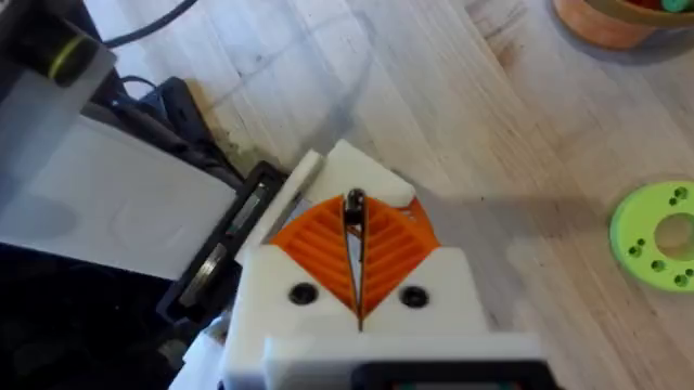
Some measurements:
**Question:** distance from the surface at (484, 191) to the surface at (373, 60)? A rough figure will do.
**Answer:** Just about 0.17 m.

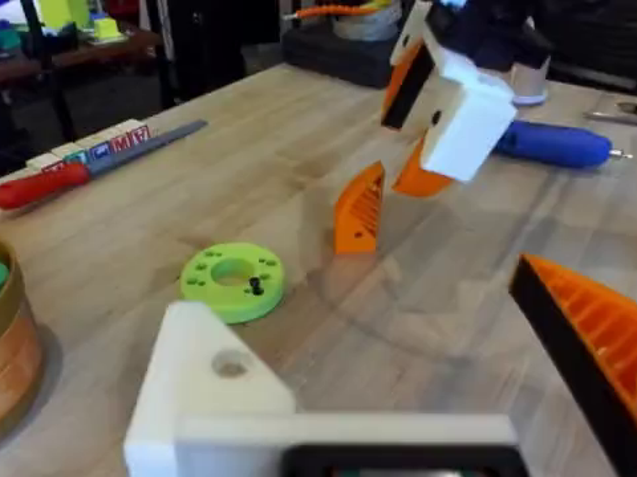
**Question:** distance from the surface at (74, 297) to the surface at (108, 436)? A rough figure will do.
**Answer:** Just about 0.15 m.

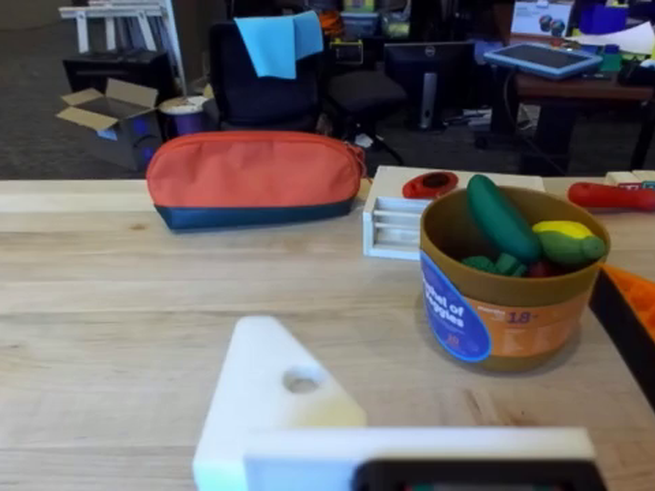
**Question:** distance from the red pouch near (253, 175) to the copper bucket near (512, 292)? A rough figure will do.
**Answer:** Just about 0.33 m.

